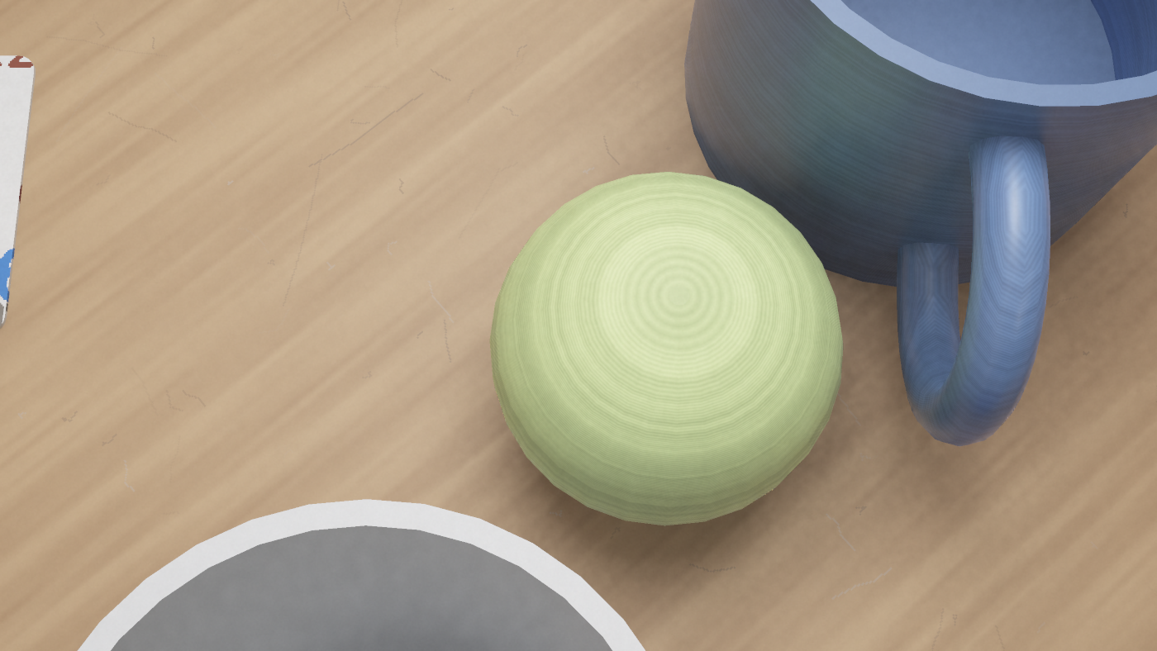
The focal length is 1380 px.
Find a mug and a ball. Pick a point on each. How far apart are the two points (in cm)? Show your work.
Mug: pixel (913, 150), depth ≈ 19.5 cm
Ball: pixel (666, 348), depth ≈ 18.8 cm
Offset in the image plane ≈ 4.5 cm
Depth offset = 19.5 - 18.8 = 0.7 cm
Total distance = sqrt(offset in the image plane^2 + depth offset^2) = sqrt(4.5^2 + 0.7^2) = 4.6 cm
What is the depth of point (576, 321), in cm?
19.2
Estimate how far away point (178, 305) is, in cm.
24.5
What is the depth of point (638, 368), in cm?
18.8
